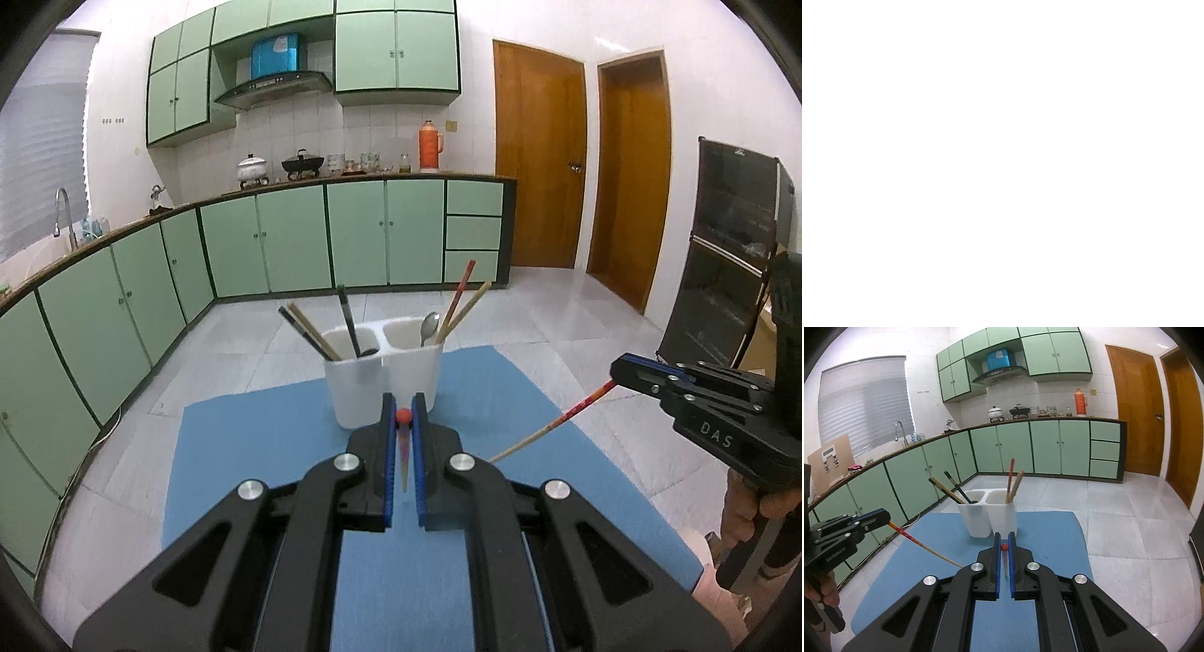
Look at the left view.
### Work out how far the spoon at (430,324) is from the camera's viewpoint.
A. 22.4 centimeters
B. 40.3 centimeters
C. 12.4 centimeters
B.

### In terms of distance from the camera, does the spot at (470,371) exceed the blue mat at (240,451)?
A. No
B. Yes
B.

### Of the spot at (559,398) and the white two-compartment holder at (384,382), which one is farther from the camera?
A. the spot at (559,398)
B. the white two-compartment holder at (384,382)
A.

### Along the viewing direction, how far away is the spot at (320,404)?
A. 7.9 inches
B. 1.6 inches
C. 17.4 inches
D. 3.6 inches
C.

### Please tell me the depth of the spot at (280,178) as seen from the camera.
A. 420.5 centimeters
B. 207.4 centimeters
B.

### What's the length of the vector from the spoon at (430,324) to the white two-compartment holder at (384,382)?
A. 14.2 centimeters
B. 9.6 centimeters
B.

